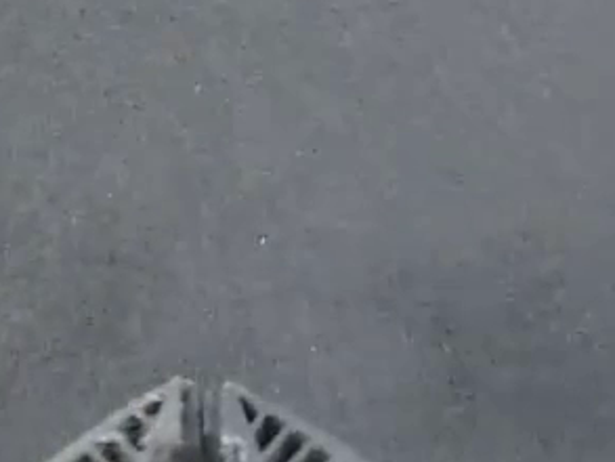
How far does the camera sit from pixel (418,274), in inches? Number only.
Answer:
9.3
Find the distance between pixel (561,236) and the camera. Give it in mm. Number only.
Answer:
243
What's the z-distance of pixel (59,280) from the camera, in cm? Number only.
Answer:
23.2
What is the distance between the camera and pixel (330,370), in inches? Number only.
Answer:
8.9
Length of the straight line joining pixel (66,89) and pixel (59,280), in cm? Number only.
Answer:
5.4
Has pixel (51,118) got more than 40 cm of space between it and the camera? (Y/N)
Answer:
N
